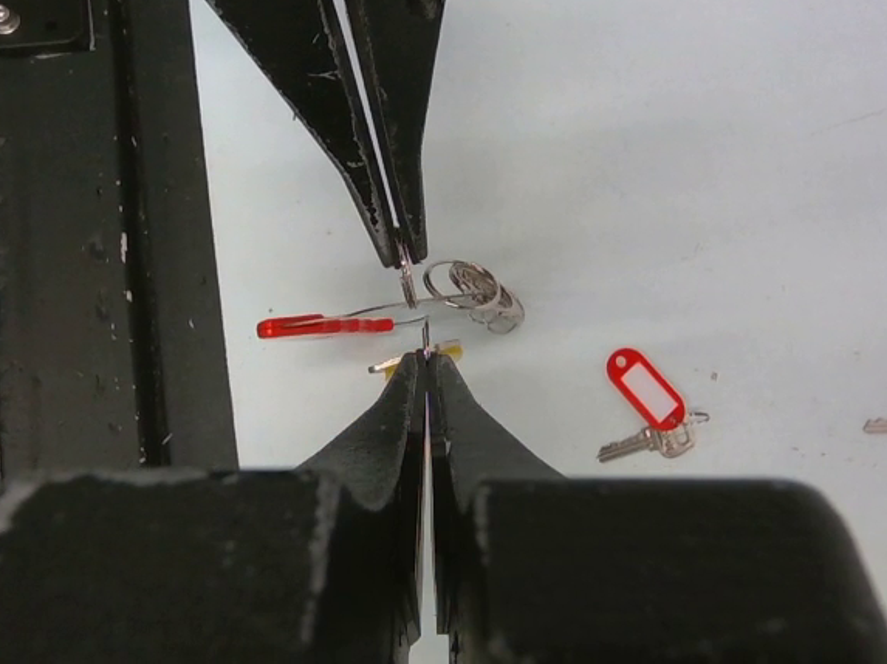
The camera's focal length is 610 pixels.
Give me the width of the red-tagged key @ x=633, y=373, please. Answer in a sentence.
I'd put it at 2.2 cm.
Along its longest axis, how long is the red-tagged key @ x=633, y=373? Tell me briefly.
Best guess, 4.8 cm.
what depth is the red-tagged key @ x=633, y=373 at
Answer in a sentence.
I'd say 31.3 cm.
